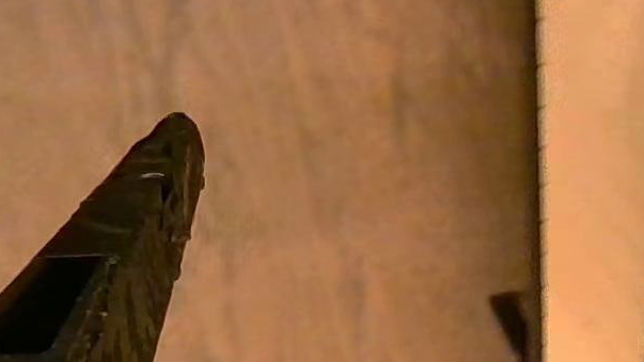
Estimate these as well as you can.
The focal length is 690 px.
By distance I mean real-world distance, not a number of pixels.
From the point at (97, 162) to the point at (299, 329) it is 0.18 metres.
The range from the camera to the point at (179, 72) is 0.40 metres.
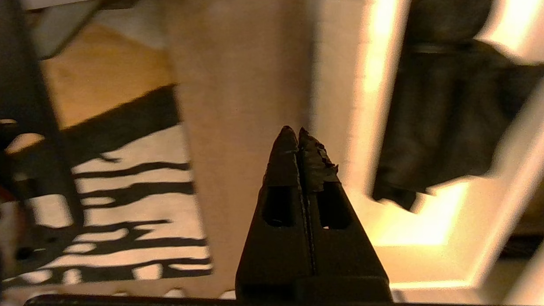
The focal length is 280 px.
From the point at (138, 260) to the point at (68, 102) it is 0.46 metres.
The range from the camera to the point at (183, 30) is 0.52 metres.
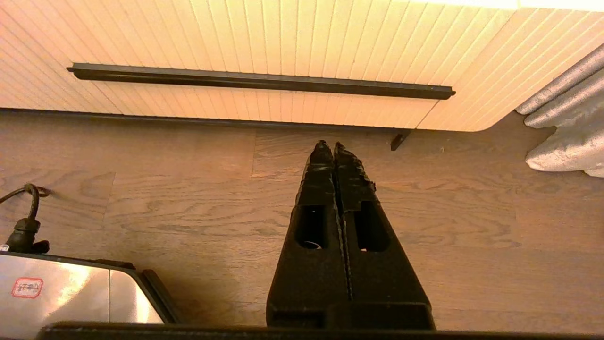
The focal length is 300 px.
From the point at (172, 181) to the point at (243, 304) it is 0.29 metres.
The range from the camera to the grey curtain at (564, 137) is 0.67 metres.
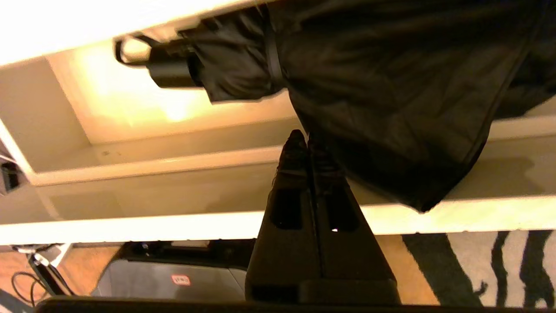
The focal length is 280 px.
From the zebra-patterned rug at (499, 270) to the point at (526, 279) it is 0.06 metres.
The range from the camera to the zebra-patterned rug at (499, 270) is 0.60 metres.
